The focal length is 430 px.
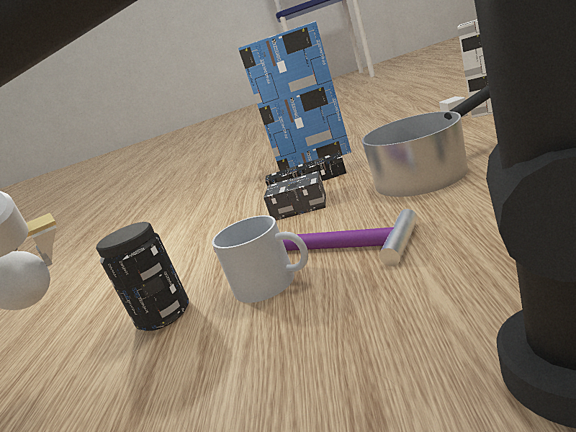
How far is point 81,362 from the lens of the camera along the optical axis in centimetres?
56.7

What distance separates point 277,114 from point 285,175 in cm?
19.1

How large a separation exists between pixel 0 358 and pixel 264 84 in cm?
74.7

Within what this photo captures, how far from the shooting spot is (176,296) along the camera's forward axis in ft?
1.915

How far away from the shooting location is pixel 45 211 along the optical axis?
67.49 inches

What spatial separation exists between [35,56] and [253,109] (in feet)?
8.143

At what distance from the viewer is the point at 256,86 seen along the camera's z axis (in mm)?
1016

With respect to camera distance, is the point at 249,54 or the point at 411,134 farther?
the point at 249,54

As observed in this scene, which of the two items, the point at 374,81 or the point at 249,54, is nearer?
the point at 249,54

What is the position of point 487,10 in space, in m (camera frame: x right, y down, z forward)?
(0.105, -0.108, 0.226)

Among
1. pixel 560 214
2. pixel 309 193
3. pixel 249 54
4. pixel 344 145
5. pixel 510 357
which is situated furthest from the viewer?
pixel 344 145

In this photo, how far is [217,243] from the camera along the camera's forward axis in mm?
590

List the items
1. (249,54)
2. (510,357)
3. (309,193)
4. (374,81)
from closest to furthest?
(510,357), (309,193), (249,54), (374,81)

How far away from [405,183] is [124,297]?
0.467 meters

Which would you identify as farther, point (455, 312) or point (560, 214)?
point (455, 312)

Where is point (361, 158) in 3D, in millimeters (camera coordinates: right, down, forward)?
(173, -135, 1007)

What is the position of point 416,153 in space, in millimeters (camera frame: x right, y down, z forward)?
(205, -101, 685)

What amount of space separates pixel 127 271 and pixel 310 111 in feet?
2.134

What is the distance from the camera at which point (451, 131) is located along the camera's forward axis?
686 millimetres

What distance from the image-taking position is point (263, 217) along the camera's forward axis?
1.988 feet

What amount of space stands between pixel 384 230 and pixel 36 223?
1.379 ft

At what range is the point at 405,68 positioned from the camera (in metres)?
2.232

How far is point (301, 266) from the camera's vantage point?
22.25 inches
